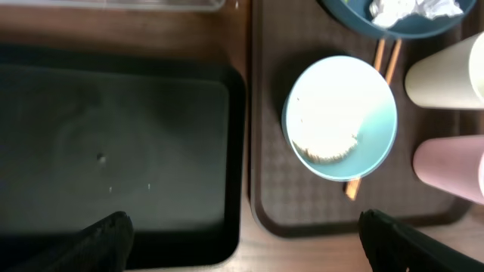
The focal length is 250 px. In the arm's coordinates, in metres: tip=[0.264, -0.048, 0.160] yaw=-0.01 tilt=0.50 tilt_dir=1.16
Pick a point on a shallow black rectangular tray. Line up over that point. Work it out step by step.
Shallow black rectangular tray: pixel (122, 125)
Spot straight below the gripper: (209, 168)
Gap right in the picture ≈ -0.086 m
Gap up in the picture ≈ 0.044 m
Picture right, in the arm's axes = (cos(yaw), sin(yaw)) = (cos(-0.01), sin(-0.01)) = (1.000, -0.010)
Picture up, in the arm's axes = (-sin(yaw), cos(yaw)) = (0.010, 1.000)
Move = gap right · picture right + gap up · picture up = -0.086 · (1.000, -0.010) + 0.044 · (0.010, 1.000) = (-0.086, 0.045) m
Goal = tip + move = (0.264, -0.048) + (-0.086, 0.045) = (0.178, -0.003) m
Length of the move = √((-0.086)² + 0.045²) = 0.097 m
Lined up to begin with (within 0.02 m)? 0.097 ≥ 0.02, so no
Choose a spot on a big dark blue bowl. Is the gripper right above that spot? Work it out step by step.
Big dark blue bowl: pixel (416, 27)
Spot straight below the gripper: (209, 168)
Gap right in the picture ≈ 0.206 m
Gap up in the picture ≈ 0.149 m
Picture right, in the arm's axes = (cos(yaw), sin(yaw)) = (cos(-0.01), sin(-0.01)) = (1.000, -0.010)
Picture up, in the arm's axes = (-sin(yaw), cos(yaw)) = (0.010, 1.000)
Move = gap right · picture right + gap up · picture up = 0.206 · (1.000, -0.010) + 0.149 · (0.010, 1.000) = (0.207, 0.147) m
Goal = tip + move = (0.264, -0.048) + (0.207, 0.147) = (0.471, 0.099) m
Length of the move = √(0.207² + 0.147²) = 0.254 m
Lined up (within 0.02 m)? 0.254 ≥ 0.02, so no
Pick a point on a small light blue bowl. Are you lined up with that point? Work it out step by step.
Small light blue bowl: pixel (340, 76)
Spot straight below the gripper: (209, 168)
Gap right in the picture ≈ 0.136 m
Gap up in the picture ≈ 0.099 m
Picture right, in the arm's axes = (cos(yaw), sin(yaw)) = (cos(-0.01), sin(-0.01)) = (1.000, -0.010)
Picture up, in the arm's axes = (-sin(yaw), cos(yaw)) = (0.010, 1.000)
Move = gap right · picture right + gap up · picture up = 0.136 · (1.000, -0.010) + 0.099 · (0.010, 1.000) = (0.137, 0.098) m
Goal = tip + move = (0.264, -0.048) + (0.137, 0.098) = (0.401, 0.050) m
Length of the move = √(0.137² + 0.098²) = 0.168 m
Lined up (within 0.02 m)? 0.168 ≥ 0.02, so no
